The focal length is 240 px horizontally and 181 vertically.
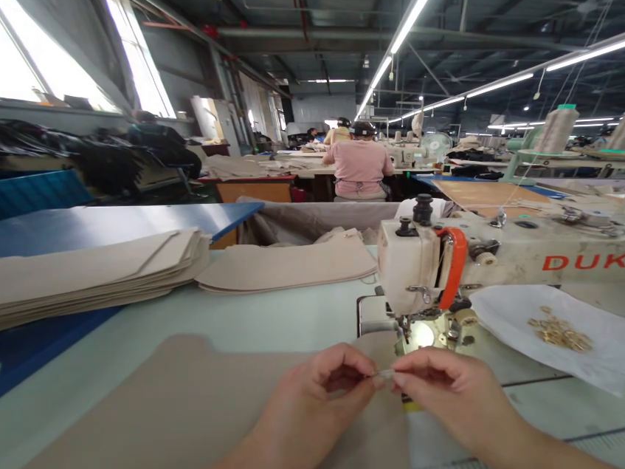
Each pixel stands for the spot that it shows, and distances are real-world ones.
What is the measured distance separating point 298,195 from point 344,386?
65.56 inches

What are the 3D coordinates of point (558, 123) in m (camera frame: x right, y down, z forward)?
(0.484, -0.302, 0.334)

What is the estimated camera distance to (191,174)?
3.924 m

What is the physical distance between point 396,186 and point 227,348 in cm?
200.7

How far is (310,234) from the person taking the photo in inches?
44.18

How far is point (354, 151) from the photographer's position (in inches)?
57.13

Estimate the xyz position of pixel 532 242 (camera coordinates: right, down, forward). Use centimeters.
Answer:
(19.2, 1.2, 16.4)

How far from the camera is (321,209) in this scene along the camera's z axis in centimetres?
106.3

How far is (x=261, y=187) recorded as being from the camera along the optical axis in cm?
174.2

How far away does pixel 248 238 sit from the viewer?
1.160 meters

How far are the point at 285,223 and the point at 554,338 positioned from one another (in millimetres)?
1022

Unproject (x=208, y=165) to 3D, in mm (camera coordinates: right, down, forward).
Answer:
(-626, -600, 1810)

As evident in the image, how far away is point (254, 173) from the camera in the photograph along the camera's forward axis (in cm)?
183.2

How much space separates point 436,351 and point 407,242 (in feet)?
0.471

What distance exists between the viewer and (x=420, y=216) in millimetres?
214

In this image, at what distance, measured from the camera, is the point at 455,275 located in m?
0.157
